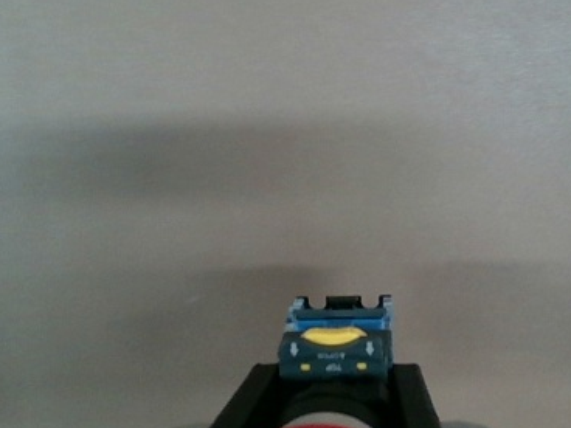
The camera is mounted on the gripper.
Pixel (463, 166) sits 231 millimetres from the camera.
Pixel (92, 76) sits 245 millimetres from the camera.
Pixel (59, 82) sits 247 millimetres from the camera.
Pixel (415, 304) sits 245 millimetres from the camera.
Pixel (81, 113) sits 248 millimetres from the camera.
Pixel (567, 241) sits 231 millimetres from the camera.
